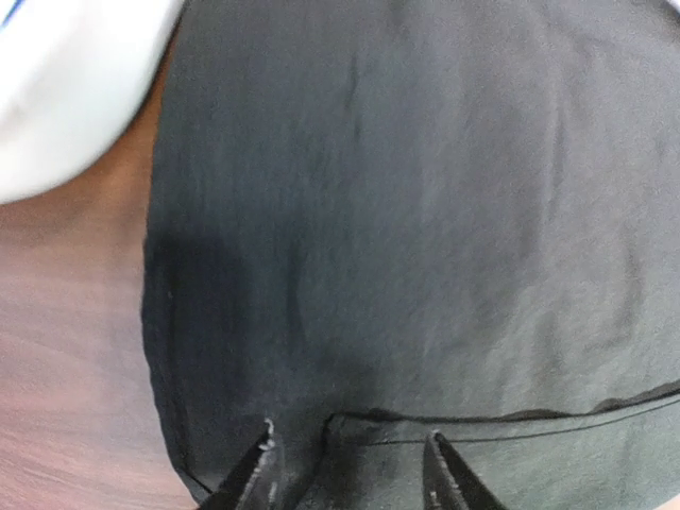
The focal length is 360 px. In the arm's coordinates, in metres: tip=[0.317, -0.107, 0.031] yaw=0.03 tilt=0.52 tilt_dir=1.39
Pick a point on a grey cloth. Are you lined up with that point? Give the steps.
Grey cloth: pixel (414, 213)
Going straight down, the gripper lands at: (347, 432)
Error right in the image: about 0.021 m
Error up in the image: about 0.071 m
Image right, in the arm's axes = (cos(yaw), sin(yaw)) = (cos(0.03), sin(0.03)) = (1.000, 0.030)
Image up, in the arm's axes = (-sin(yaw), cos(yaw)) = (-0.030, 1.000)
Move = error right * image right + error up * image up = 0.021 * (1.000, 0.030) + 0.071 * (-0.030, 1.000) = (0.019, 0.072) m
Goal = tip + move = (0.317, -0.107) + (0.019, 0.072) = (0.336, -0.035) m
Length of the move = sqrt(0.019^2 + 0.072^2) = 0.074 m
Lined up (within 0.02 m)? 0.074 >= 0.02, so no
